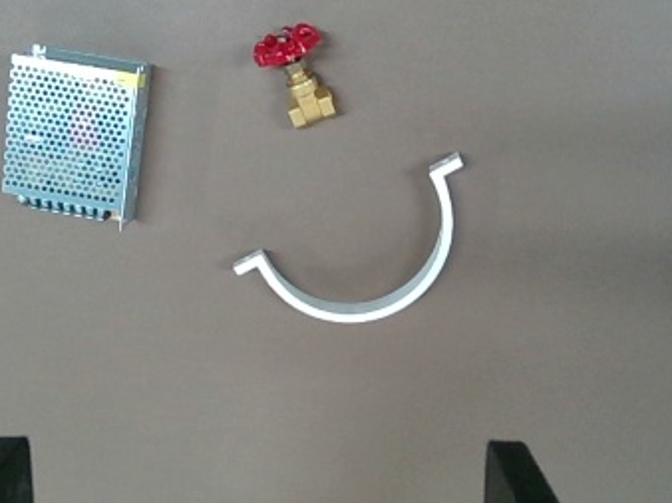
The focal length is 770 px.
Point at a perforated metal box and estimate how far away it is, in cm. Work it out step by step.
Pixel: (76, 104)
Edge pixels: (64, 213), (82, 55)
Size in the image = √((82 - 64)² + (213 - 55)²) = 159 px
Real size ≈ 12.5 cm
Distance = focal length · real size / size in the image = 770 · 12.5 / 159 = 60.5 cm
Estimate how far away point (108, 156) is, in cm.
59.5
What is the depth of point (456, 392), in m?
0.652
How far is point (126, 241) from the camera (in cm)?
64.5
